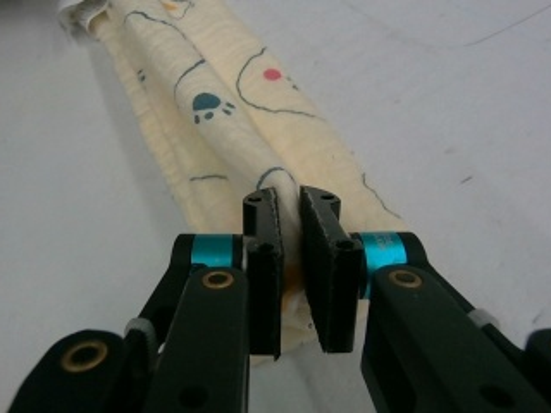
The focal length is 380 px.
farther item, the spot at pixel <155, 332> vs the spot at pixel <479, 215> = the spot at pixel <479, 215>
the spot at pixel <74, 116> observed depth = 21 centimetres
nearer to lens (the spot at pixel <162, 116> / the spot at pixel <47, 362>) = the spot at pixel <47, 362>
the spot at pixel <155, 332> to the spot at pixel <183, 219> straight line = 9 centimetres
viewer distance to the spot at pixel <26, 276> = 15 centimetres
